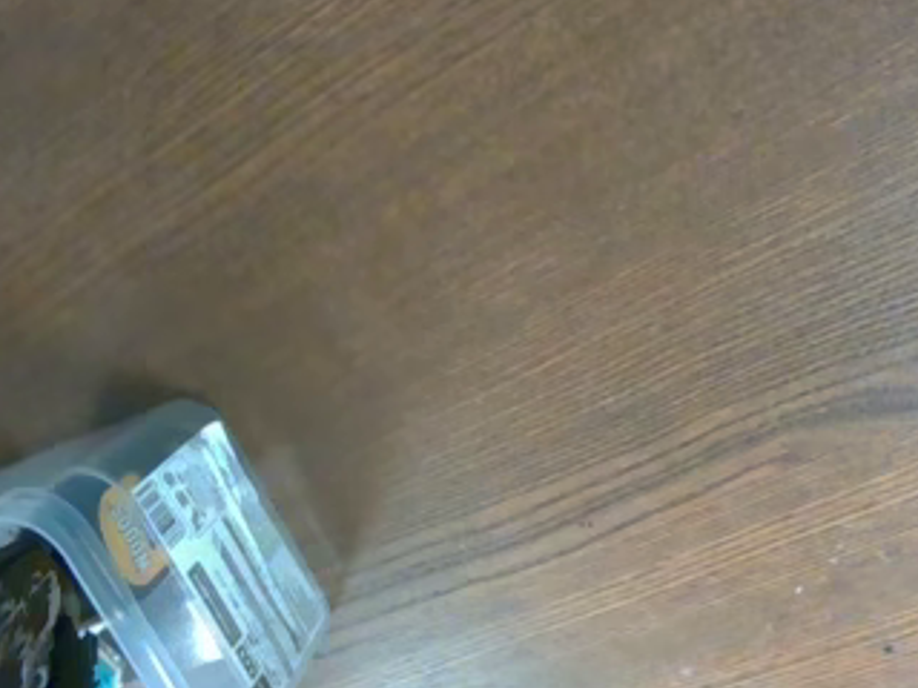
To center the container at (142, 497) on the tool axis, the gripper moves 115 mm to the left and 119 mm down.
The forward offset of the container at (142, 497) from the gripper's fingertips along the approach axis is 161 mm.
